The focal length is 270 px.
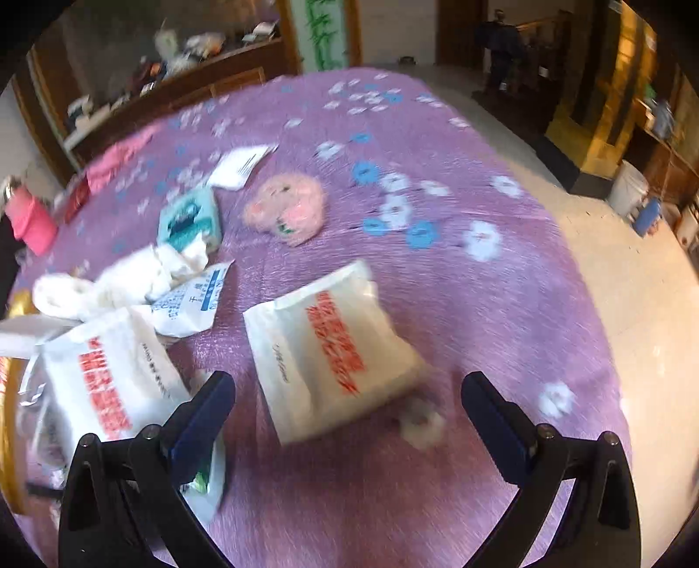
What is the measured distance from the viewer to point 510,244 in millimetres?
144

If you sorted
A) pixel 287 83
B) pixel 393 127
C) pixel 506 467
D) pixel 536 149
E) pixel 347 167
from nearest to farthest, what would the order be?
1. pixel 506 467
2. pixel 347 167
3. pixel 393 127
4. pixel 287 83
5. pixel 536 149

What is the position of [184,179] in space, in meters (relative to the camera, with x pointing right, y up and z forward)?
(-0.188, 0.132, 0.245)

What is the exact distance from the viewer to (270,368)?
127 millimetres

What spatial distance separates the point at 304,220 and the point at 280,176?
42 mm

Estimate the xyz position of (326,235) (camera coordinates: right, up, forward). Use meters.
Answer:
(-0.015, 0.039, 0.173)

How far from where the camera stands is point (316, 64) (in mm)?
835

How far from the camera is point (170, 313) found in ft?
0.386

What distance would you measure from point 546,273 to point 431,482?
13.3 cm

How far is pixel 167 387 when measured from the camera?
0.106m

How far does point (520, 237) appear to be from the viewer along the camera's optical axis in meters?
0.145

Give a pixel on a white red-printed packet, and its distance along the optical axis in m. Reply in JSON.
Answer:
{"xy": [332, 345], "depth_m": 0.132}

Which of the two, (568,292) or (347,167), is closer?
(568,292)

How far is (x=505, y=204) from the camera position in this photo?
165 millimetres

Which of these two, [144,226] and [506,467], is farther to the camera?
[144,226]

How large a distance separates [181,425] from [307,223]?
0.129 m

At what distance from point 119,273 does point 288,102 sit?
0.351 m

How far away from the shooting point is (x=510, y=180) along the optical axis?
0.590 ft
